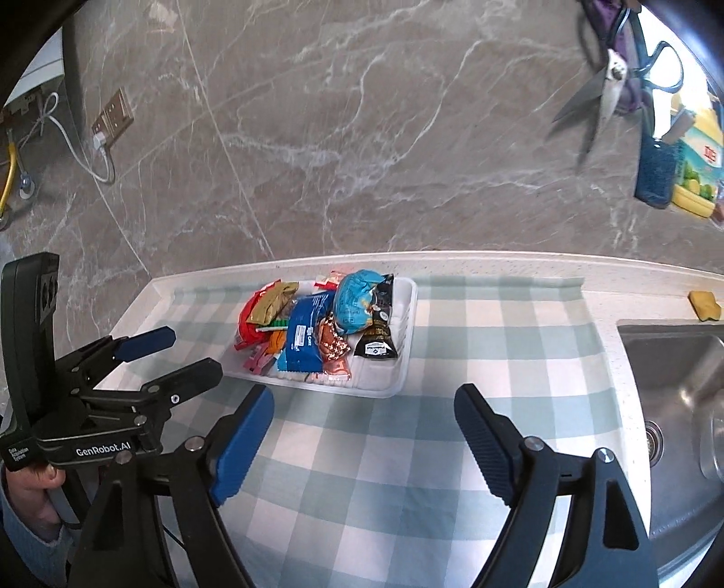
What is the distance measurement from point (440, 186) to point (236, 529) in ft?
1.630

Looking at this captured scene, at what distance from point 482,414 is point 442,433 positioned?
0.207 metres

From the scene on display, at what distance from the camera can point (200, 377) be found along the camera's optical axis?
13.9 centimetres

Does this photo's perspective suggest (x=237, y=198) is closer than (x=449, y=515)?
No

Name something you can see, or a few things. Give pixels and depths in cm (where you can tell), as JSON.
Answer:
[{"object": "yellow sponge", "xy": [703, 304]}, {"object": "blue bar", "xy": [303, 337], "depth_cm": 31.7}, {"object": "cable", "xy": [100, 140]}]

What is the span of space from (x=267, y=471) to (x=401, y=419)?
0.172 m

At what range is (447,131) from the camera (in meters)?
0.269

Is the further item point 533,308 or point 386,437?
point 533,308

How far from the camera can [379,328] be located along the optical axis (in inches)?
13.83

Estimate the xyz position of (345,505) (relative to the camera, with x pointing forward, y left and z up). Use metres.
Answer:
(0.236, 0.019, -0.199)

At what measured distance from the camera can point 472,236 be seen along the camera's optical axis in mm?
368

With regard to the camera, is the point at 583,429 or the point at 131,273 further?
the point at 131,273

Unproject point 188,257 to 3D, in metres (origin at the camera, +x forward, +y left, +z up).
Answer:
(0.531, 0.397, 0.127)

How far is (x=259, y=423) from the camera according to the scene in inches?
3.90

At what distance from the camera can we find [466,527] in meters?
0.193

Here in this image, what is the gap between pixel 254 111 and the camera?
11.20 inches

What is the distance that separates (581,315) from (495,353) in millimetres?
162

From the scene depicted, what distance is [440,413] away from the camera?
28.9 cm
